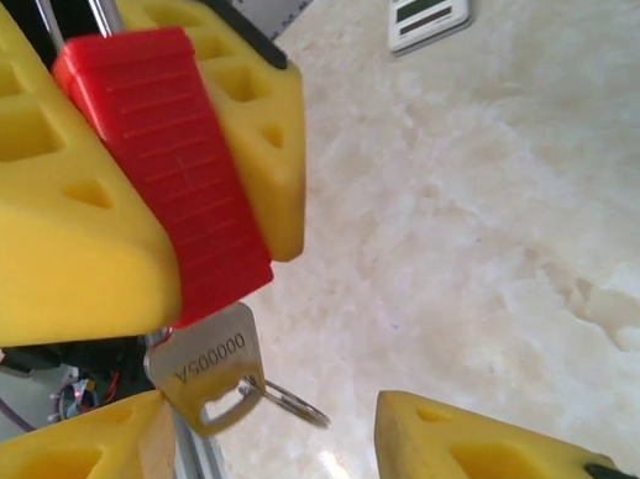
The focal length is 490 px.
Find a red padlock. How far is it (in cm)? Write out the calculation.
Position in the image: (169, 166)
Opposite edges: (96, 131), (201, 80)
Size in pixels = √((201 − 96)² + (131 − 80)²) = 117 px
Actual size ≈ 1.8 cm
Distance = focal length × actual size / size in pixels = 490 × 1.8 / 117 = 7.5 cm
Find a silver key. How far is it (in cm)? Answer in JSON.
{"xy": [206, 363], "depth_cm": 8.8}
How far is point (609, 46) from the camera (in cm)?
34.3
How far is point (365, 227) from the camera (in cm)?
40.5
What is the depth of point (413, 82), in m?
0.449
